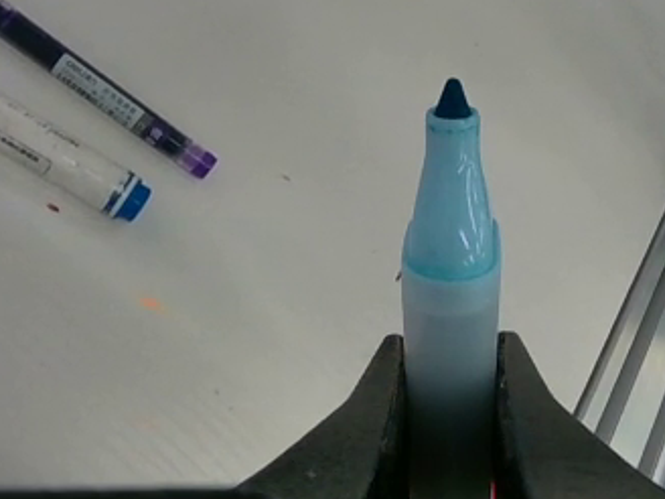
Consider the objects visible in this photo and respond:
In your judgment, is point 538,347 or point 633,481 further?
point 538,347

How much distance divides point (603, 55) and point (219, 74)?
0.234 m

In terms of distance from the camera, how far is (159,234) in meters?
0.277

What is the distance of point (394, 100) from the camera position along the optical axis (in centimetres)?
34.5

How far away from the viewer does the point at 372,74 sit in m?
0.344

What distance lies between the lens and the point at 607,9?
0.447 m

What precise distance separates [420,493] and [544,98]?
306 millimetres

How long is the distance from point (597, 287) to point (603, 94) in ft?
0.380

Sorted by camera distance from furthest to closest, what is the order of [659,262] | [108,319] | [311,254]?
[659,262], [311,254], [108,319]

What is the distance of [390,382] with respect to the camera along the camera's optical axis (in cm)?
12.4

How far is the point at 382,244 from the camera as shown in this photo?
319 millimetres

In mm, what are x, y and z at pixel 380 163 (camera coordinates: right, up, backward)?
(20, 36, -331)

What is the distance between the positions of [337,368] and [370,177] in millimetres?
81

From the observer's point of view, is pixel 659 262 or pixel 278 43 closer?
pixel 278 43

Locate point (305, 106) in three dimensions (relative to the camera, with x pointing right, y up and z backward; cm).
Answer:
(-1.0, 5.7, -32.2)

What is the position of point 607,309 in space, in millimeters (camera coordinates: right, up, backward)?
(133, -29, -371)

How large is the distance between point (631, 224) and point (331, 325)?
0.191m

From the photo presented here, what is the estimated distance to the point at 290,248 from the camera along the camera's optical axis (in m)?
0.299

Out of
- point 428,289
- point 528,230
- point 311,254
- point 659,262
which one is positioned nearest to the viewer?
point 428,289

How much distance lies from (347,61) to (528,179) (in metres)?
0.103

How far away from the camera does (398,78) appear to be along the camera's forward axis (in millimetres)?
351

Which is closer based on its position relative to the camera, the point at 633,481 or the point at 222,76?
the point at 633,481

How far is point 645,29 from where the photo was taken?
46.3 centimetres
